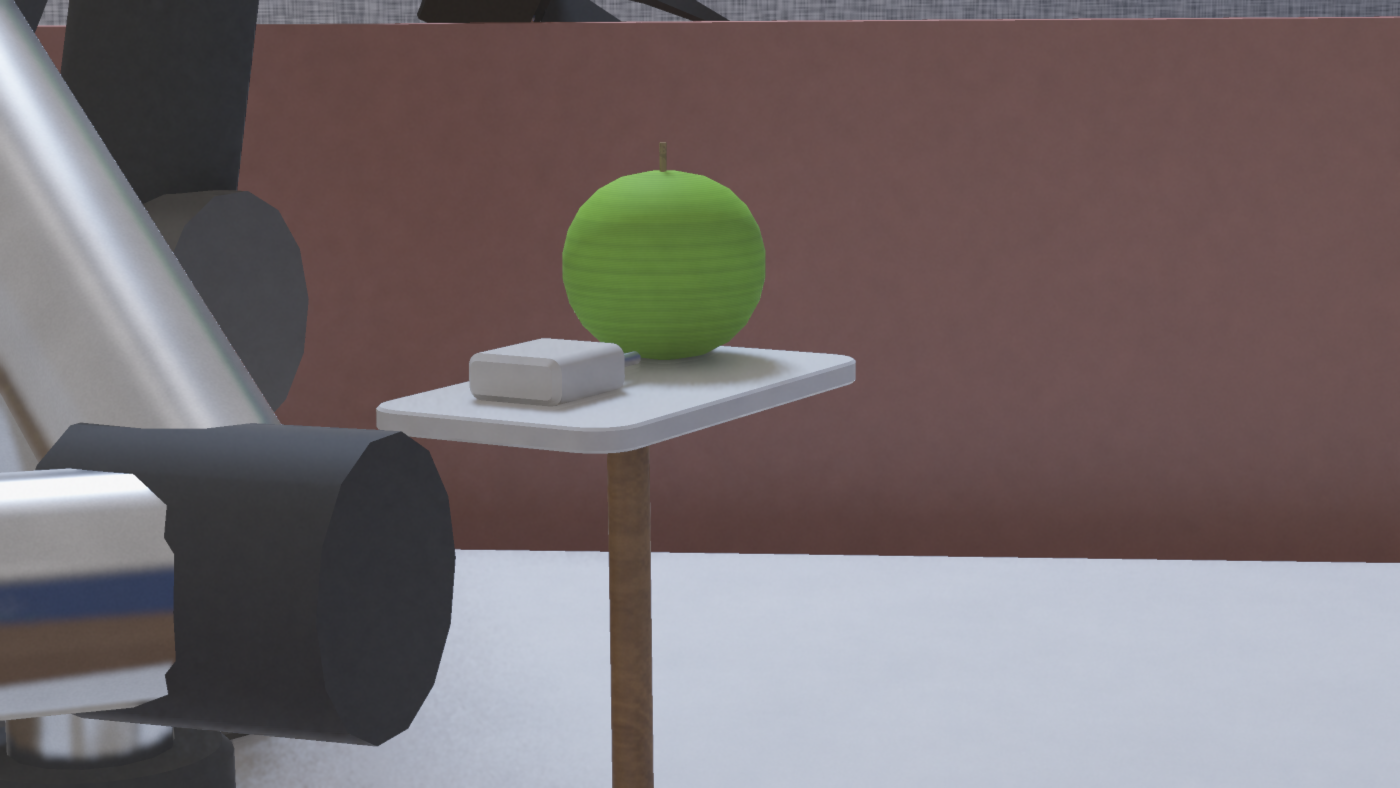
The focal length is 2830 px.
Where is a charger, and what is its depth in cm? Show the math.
Position in the image: (548, 371)
Edge pixels: (469, 366), (624, 378)
Size in pixels = √((624 − 469)² + (378 − 366)²) = 155 px
Actual size ≈ 5.2 cm
Depth = focal length × actual size / size in pixels = 2830 × 5.2 / 155 = 94.9 cm
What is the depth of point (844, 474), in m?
1.57
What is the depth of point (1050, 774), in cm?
109.2
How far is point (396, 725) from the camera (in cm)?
70.2
